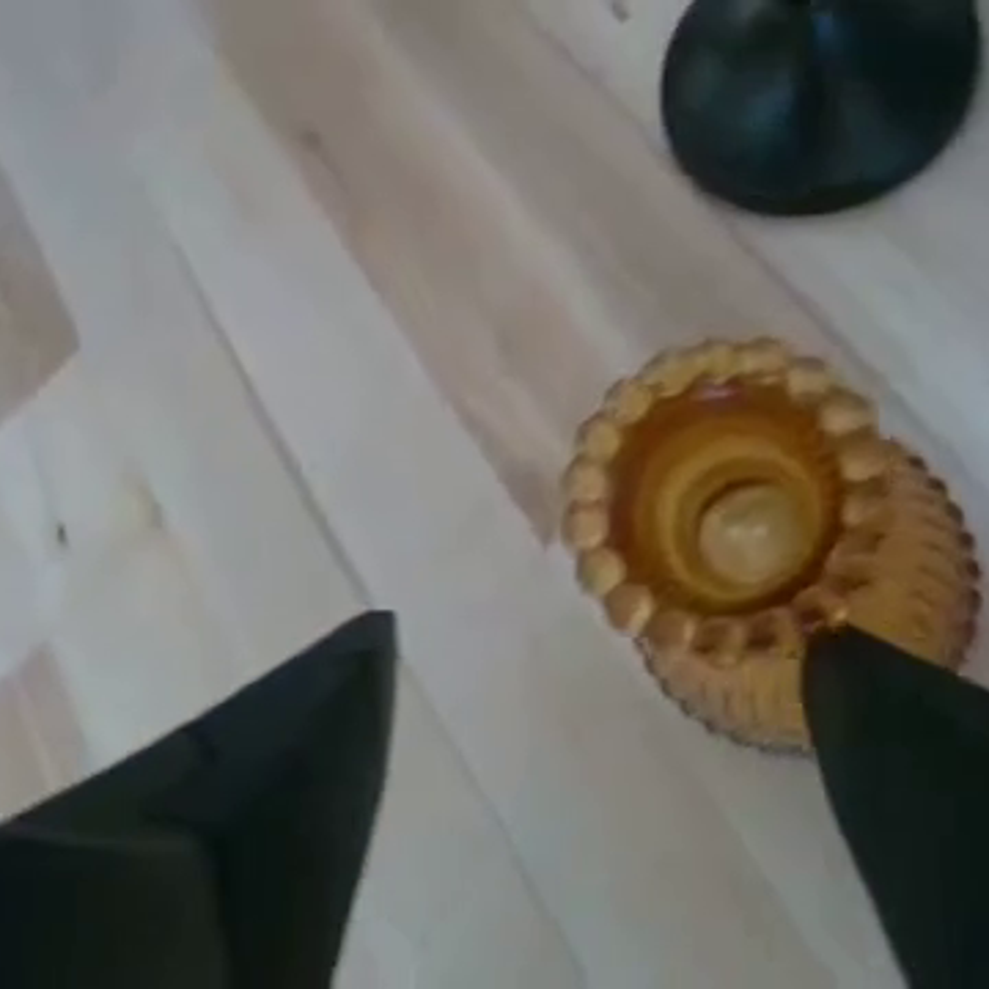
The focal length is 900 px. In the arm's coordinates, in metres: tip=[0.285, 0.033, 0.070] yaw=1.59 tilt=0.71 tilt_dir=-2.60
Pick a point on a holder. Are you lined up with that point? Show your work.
Holder: at (765, 537)
Where the gripper would land if lowered straight down: (602, 650)
Gap right in the image ≈ 0.019 m
Gap up in the image ≈ 0.014 m
Image right, in the arm's axes = (cos(yaw), sin(yaw)) = (cos(1.59), sin(1.59)) = (-0.019, 1.000)
Image up, in the arm's axes = (-sin(yaw), cos(yaw)) = (-1.000, -0.019)
Move = gap right × image right + gap up × image up = 0.019 × (-0.019, 1.000) + 0.014 × (-1.000, -0.019) = (-0.014, 0.019) m
Goal = tip + move = (0.285, 0.033) + (-0.014, 0.019) = (0.271, 0.052) m
Length of the move = √((-0.014)² + 0.019²) = 0.024 m
Lined up (within 0.02 m)? 0.024 ≥ 0.02, so no
